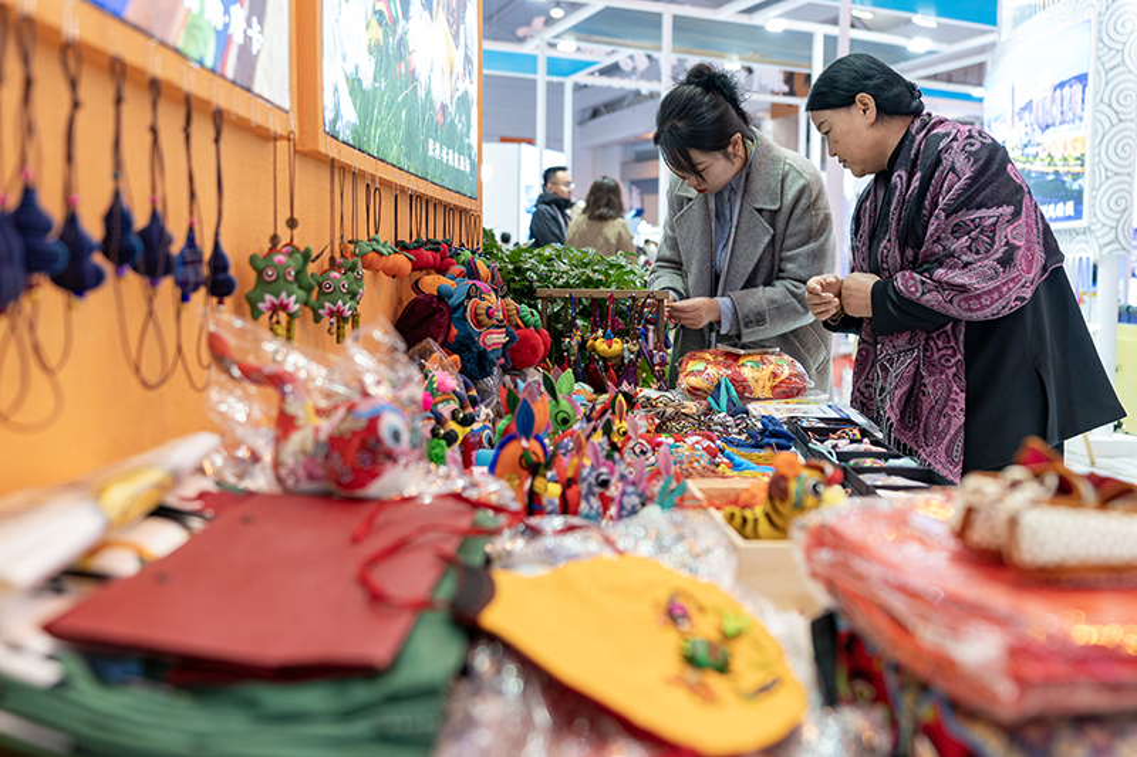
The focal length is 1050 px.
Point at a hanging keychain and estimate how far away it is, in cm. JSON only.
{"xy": [71, 225], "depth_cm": 99.5}
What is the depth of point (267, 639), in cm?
85.5
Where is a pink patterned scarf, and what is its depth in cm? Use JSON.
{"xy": [944, 270], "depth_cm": 203.1}
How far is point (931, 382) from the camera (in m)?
2.195
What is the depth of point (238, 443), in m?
1.271
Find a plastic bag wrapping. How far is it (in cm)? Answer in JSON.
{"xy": [314, 412], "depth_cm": 123.7}
